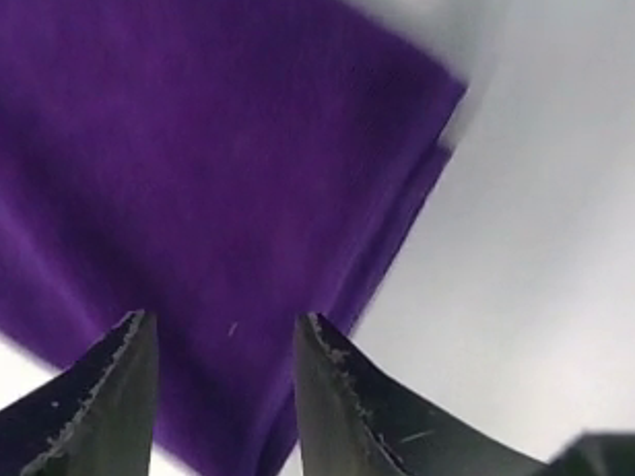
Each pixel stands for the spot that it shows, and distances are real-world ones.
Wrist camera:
The straight-line distance between pixel (357, 299) and pixel (244, 48) is 0.078 meters.
Relative to the camera, pixel (551, 264) sits at a depth of 0.219 meters.
The depth of pixel (244, 48) is 0.211 meters.
From the camera's viewpoint, the farther of pixel (21, 56) and pixel (613, 19) is pixel (21, 56).
Along the camera's viewing axis, pixel (357, 299) is 0.230 meters out.
